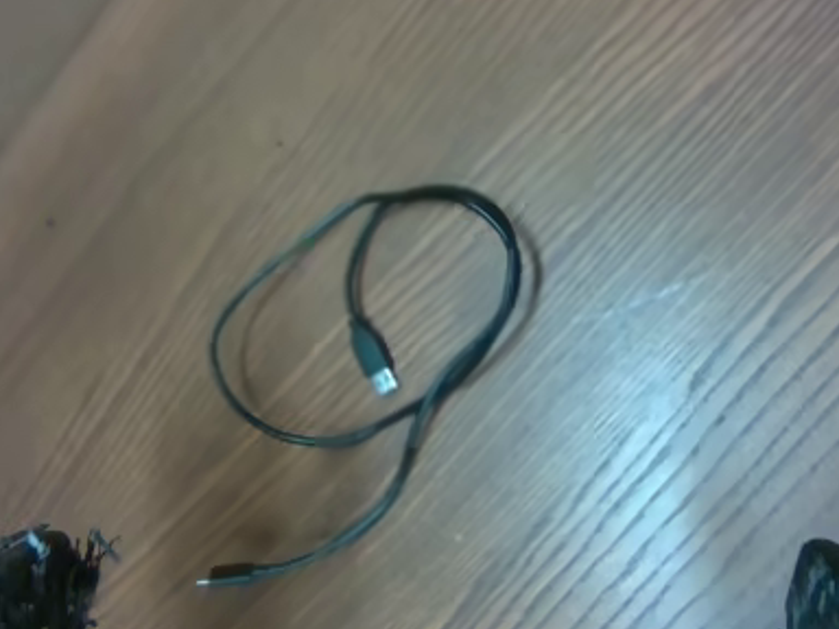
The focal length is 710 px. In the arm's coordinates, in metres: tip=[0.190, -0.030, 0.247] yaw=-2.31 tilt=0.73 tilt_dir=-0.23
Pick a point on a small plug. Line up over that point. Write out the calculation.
Small plug: at (370, 348)
Going straight down, the gripper lands at: (674, 488)
Gap right in the image ≈ -0.161 m
Gap up in the image ≈ 0.074 m
Image right, in the arm's axes = (cos(yaw), sin(yaw)) = (cos(-2.31), sin(-2.31)) = (-0.674, -0.739)
Image up, in the arm's axes = (-sin(yaw), cos(yaw)) = (0.739, -0.674)
Move = gap right × image right + gap up × image up = -0.161 × (-0.674, -0.739) + 0.074 × (0.739, -0.674) = (0.163, 0.069) m
New position = tip + move = (0.190, -0.030) + (0.163, 0.069) = (0.353, 0.039) m
Distance to move = √(0.163² + 0.069²) = 0.177 m
Lined up before the move (within 0.02 m)? 0.177 ≥ 0.02, so no
